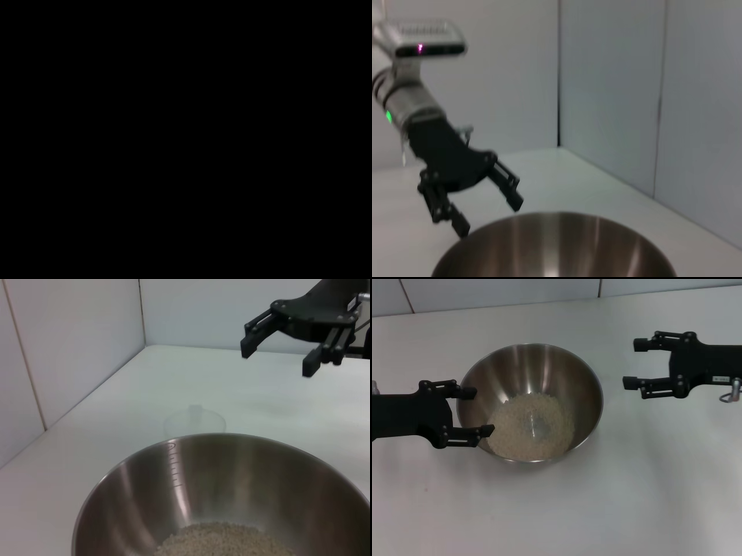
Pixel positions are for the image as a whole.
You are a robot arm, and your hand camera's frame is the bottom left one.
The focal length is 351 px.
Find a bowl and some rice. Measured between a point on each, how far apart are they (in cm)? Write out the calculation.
Bowl: at (191, 492), depth: about 36.5 cm
Rice: at (226, 541), depth: about 34.8 cm
Gap across the image: about 5.6 cm
Depth gap = 36.5 - 34.8 = 1.7 cm
Straight-line distance = sqrt(gap across the image^2 + depth gap^2) = sqrt(5.6^2 + 1.7^2) = 5.9 cm
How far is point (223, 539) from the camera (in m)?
0.350
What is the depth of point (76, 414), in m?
0.585
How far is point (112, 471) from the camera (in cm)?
31.1
